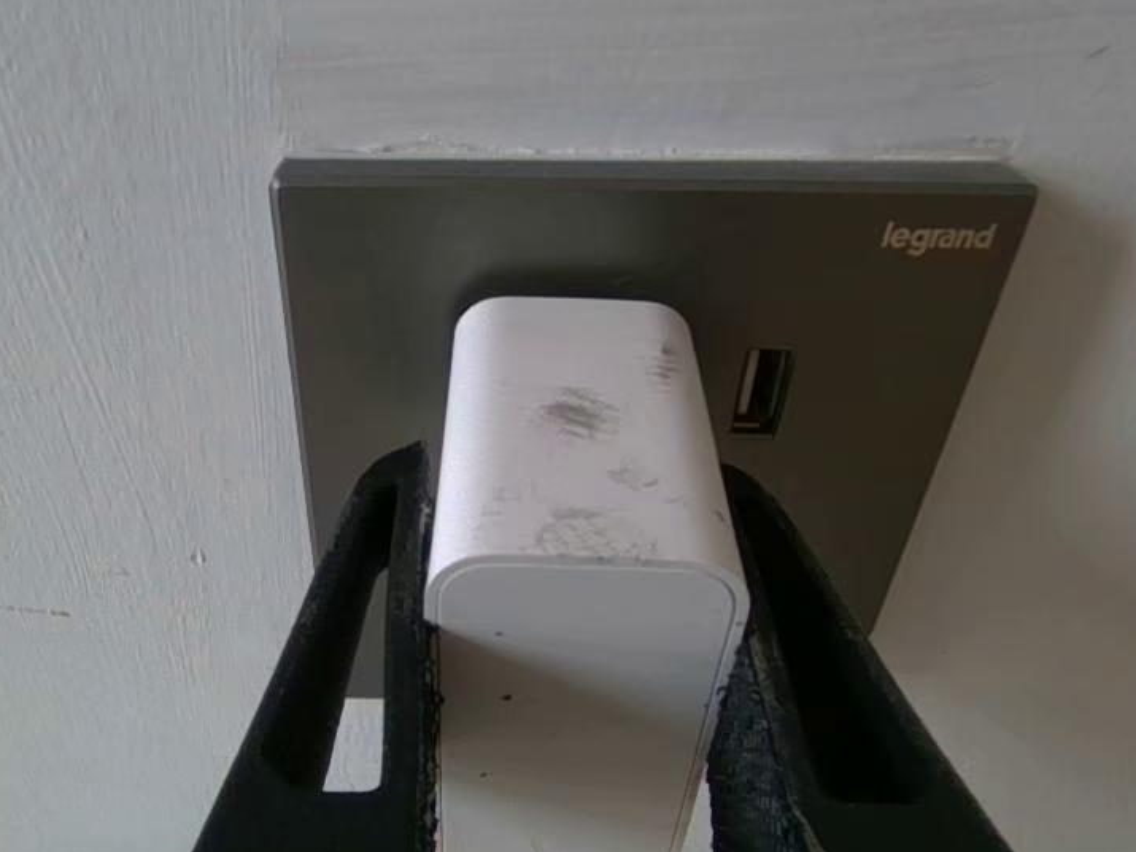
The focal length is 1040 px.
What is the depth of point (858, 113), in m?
0.116
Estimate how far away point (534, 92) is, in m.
0.115
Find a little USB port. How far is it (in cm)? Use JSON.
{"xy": [766, 363], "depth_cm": 12.7}
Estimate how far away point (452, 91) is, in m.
0.115
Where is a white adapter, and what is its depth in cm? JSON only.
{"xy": [583, 582], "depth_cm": 9.4}
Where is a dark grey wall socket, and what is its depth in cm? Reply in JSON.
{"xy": [830, 264], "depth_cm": 11.9}
